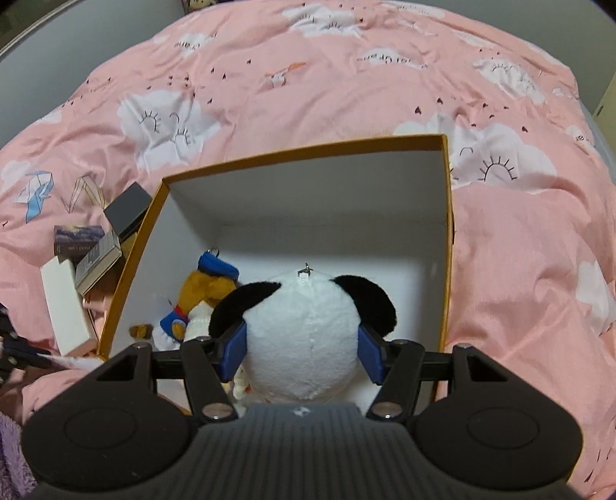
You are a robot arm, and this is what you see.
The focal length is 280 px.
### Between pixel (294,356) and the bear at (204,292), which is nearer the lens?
pixel (294,356)

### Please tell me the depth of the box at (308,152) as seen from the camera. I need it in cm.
21.0 cm

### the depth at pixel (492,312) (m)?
0.192 m

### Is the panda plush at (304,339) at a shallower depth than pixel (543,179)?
yes

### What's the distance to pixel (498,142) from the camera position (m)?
0.304 m

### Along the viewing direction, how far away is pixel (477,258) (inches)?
8.6 in

